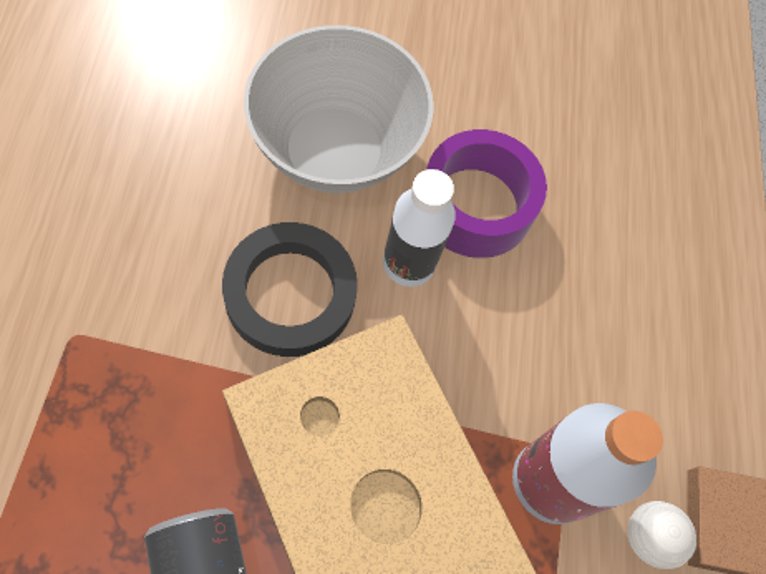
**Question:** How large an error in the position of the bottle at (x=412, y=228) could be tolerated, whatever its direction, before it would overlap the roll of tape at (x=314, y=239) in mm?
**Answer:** 29

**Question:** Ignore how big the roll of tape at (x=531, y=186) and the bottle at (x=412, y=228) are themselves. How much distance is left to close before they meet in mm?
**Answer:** 9

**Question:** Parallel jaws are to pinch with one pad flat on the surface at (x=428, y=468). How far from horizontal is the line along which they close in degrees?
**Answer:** 90

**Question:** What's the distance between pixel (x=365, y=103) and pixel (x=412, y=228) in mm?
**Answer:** 196

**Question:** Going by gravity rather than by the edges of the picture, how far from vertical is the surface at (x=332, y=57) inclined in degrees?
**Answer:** 22

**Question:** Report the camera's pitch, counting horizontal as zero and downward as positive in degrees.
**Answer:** 68

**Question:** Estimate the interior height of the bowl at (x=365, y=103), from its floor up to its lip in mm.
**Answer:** 78

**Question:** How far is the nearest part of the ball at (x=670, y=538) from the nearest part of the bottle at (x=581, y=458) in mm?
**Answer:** 24

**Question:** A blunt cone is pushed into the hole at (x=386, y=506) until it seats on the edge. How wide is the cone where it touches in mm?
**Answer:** 52

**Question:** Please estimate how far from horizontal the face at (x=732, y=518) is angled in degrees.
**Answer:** 0

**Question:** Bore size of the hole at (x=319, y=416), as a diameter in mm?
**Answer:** 30

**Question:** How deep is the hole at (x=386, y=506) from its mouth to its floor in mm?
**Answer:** 12

